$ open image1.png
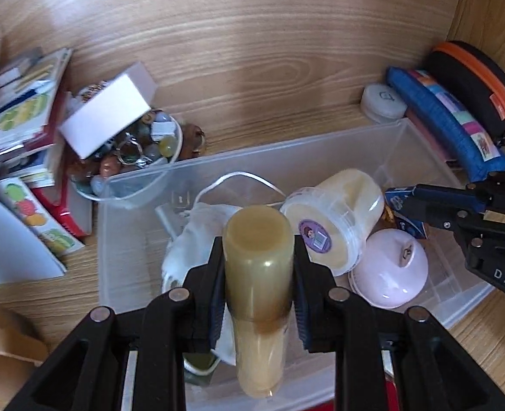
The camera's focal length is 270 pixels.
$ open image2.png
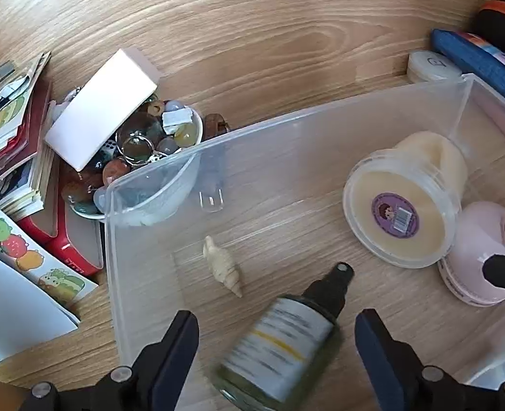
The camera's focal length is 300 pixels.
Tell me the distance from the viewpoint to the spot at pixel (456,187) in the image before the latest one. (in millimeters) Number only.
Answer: 163
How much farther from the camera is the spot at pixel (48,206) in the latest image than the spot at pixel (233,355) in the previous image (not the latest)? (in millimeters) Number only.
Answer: 31
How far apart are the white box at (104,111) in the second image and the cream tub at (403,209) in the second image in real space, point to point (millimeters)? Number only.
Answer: 172
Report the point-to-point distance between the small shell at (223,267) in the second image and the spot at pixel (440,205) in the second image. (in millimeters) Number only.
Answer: 125
